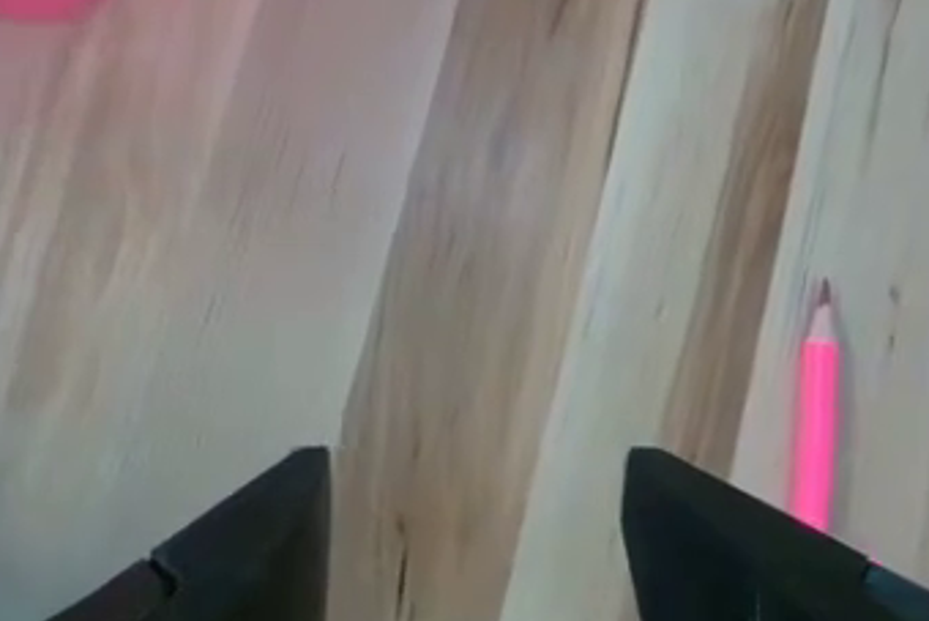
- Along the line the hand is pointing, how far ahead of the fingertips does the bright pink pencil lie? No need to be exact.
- 92 mm
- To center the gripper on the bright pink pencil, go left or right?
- right
